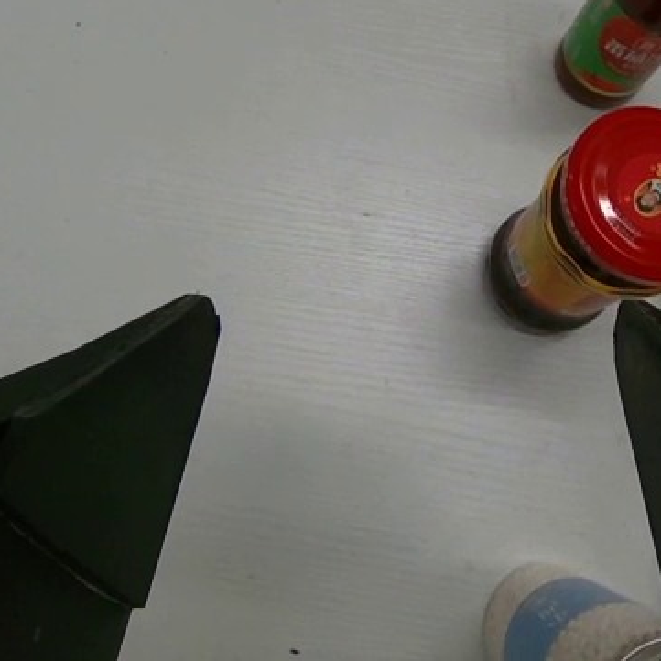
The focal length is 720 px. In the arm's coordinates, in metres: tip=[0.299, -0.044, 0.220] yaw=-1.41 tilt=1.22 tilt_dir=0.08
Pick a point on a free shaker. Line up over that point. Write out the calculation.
Free shaker: at (586, 621)
Where the gripper would land: (342, 405)
Offset right in the picture ≈ 0.079 m
Offset up in the picture ≈ -0.080 m
Picture right, in the arm's axes = (cos(yaw), sin(yaw)) = (cos(-1.41), sin(-1.41)) = (0.160, -0.987)
Picture up, in the arm's axes = (-sin(yaw), cos(yaw)) = (0.987, 0.160)
Move = offset right × picture right + offset up × picture up = 0.079 × (0.160, -0.987) + (-0.080) × (0.987, 0.160) = (-0.066, -0.091) m
Target = tip + move = (0.299, -0.044) + (-0.066, -0.091) = (0.233, -0.135) m
Length of the move = √((-0.066)² + (-0.091)²) = 0.112 m
Lined up already (within 0.02 m)? 0.112 ≥ 0.02, so no
